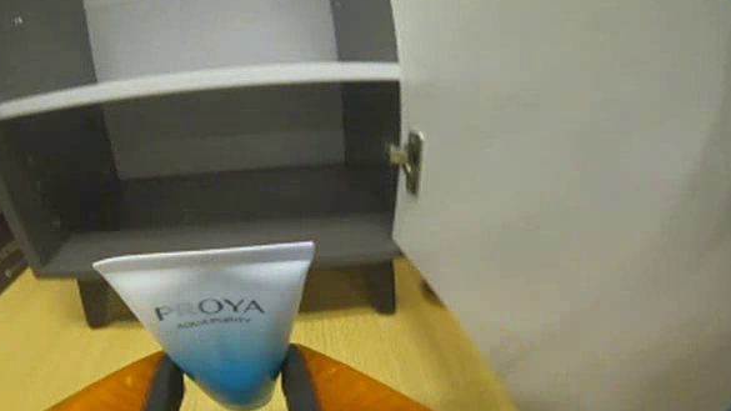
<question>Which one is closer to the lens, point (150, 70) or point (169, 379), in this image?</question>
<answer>point (169, 379)</answer>
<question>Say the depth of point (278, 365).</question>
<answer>12.7 cm</answer>
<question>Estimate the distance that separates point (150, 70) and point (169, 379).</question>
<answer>42.3 cm</answer>
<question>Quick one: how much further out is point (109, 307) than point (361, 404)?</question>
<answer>25.2 cm</answer>
